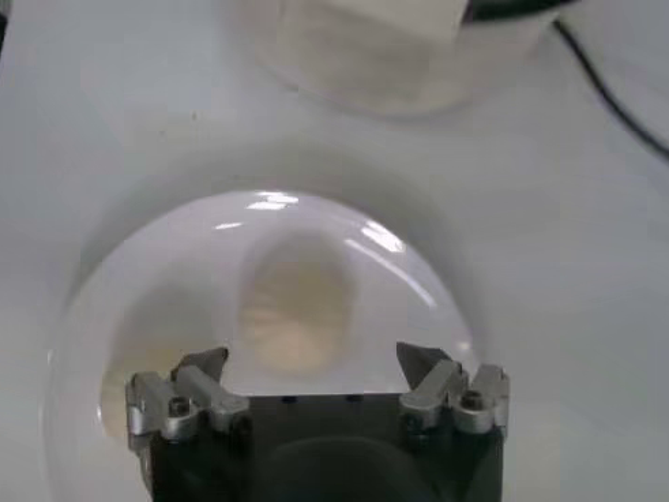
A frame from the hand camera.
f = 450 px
In camera coordinates, the bun at pixel (297, 319) has a depth of 33.8 centimeters.
A string stretched from the spot at pixel (210, 399) to the bun at pixel (297, 319) would measure 18.5 centimeters.
The distance from the spot at pixel (209, 150) to the spot at pixel (76, 332) is 16.8 centimeters.
In camera coordinates, the spot at pixel (76, 332) has a depth of 30.5 centimeters.
The direct distance between the spot at pixel (299, 323) and the spot at pixel (409, 194) works out to 13.7 centimeters.
